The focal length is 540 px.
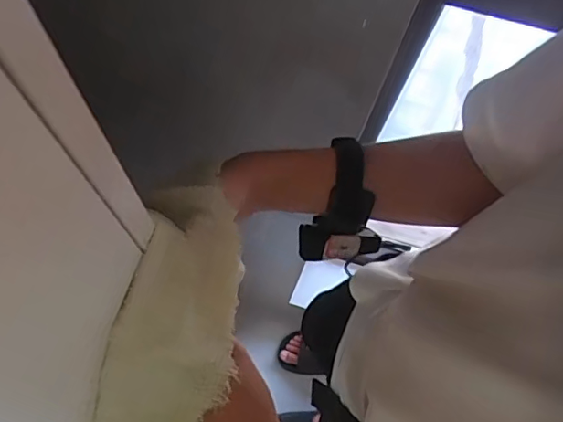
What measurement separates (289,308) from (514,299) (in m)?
1.178

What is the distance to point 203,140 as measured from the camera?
0.612 metres

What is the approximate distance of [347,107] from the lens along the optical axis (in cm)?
56.8

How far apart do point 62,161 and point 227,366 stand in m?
0.350

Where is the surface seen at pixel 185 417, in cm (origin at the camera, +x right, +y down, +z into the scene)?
(-7.0, 15.1, 38.1)

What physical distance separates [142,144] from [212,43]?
0.151 m

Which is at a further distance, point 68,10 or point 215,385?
point 68,10

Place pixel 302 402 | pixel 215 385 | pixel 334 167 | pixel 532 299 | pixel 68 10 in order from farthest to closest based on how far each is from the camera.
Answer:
pixel 302 402, pixel 68 10, pixel 334 167, pixel 215 385, pixel 532 299

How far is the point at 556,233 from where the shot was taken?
0.907 feet

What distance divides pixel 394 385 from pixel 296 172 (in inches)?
7.05

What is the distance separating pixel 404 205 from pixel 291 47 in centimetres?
19.4

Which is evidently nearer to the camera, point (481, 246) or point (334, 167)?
point (481, 246)

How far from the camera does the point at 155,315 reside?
13.47 inches

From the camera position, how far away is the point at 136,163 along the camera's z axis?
0.625 meters

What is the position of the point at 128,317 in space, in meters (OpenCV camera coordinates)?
(-0.095, 0.066, 0.323)

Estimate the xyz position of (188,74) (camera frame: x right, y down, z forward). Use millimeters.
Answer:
(-97, -141, 562)

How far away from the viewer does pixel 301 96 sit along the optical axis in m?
0.567

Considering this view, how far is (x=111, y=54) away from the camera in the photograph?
0.552 meters

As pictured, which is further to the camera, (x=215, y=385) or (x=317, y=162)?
(x=317, y=162)

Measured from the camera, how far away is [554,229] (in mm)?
279

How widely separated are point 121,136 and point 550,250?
0.467 meters

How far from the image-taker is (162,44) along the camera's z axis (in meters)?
0.541

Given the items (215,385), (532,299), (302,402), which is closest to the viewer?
(532,299)
